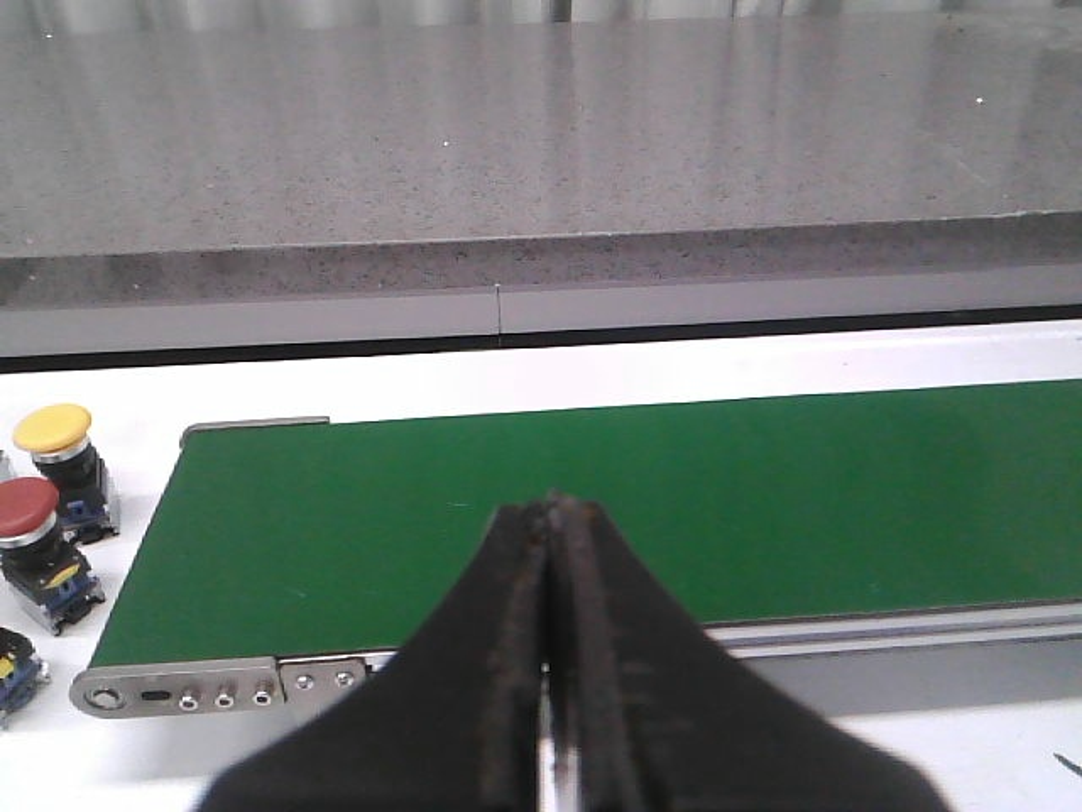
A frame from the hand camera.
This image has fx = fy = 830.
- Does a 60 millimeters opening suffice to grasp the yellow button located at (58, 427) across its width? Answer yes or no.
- Yes
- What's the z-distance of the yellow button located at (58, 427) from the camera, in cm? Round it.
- About 44 centimeters.
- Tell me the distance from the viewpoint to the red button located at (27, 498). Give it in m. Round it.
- It's roughly 0.40 meters from the lens.
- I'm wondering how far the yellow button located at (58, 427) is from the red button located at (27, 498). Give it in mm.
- It comes to 55 millimeters.
